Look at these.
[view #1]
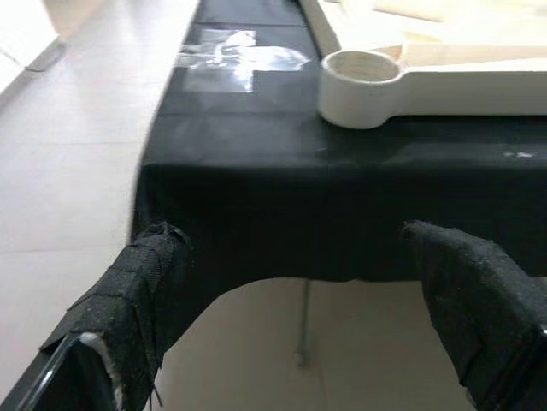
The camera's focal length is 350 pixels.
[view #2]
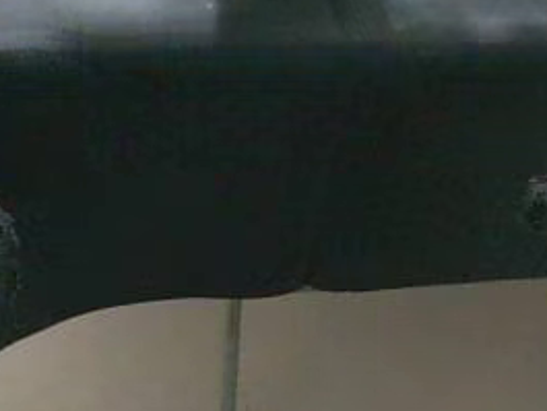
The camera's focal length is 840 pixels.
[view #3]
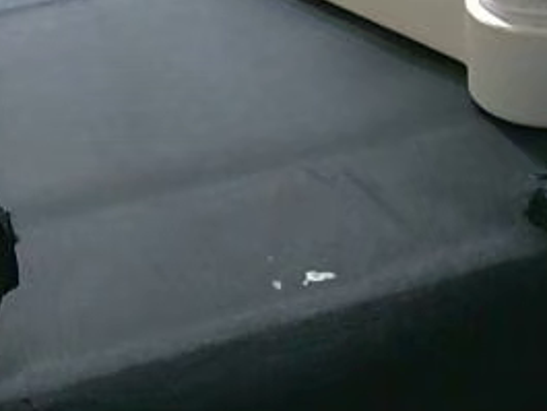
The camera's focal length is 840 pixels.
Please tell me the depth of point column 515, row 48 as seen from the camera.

24.3 centimeters

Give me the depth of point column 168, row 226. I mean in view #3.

24.0 centimeters

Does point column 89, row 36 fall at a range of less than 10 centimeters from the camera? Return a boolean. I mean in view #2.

False

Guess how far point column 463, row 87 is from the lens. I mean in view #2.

24.3 centimeters

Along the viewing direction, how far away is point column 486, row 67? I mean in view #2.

24.1 centimeters

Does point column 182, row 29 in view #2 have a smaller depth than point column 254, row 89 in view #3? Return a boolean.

True

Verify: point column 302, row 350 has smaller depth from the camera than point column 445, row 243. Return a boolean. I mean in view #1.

False

